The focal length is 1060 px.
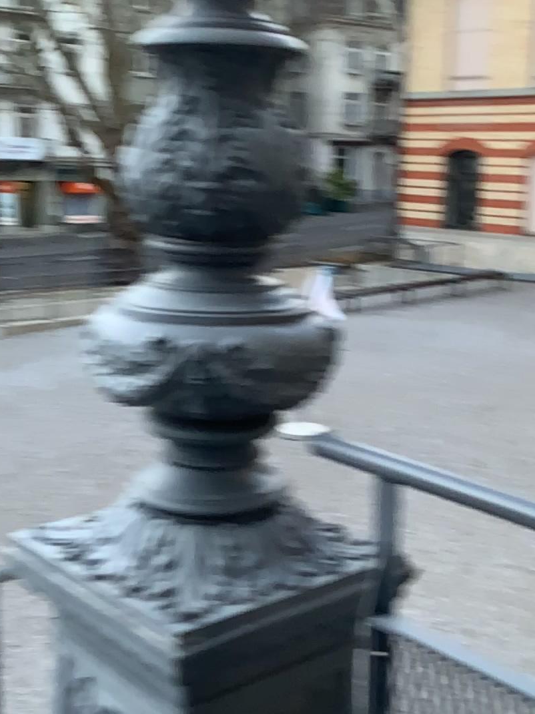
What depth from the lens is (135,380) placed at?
4.84 ft

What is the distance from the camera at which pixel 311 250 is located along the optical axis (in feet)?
5.25

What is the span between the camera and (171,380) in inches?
57.7

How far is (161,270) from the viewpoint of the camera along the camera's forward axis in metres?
1.54

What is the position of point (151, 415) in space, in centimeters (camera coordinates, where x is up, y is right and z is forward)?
(-8, -17, 154)

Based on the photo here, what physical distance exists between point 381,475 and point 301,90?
0.56 m

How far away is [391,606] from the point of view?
1.44m

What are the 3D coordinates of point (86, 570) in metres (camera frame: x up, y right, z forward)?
(-0.32, -0.27, 1.58)

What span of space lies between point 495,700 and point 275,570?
39 centimetres

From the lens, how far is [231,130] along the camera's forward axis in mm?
1481

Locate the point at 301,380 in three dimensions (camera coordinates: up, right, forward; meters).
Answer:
(-0.03, 0.05, 1.51)

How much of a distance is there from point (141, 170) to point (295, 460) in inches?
19.5

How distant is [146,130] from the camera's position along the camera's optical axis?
1.48 metres

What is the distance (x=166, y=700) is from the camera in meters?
1.48

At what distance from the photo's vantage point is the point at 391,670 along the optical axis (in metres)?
1.43
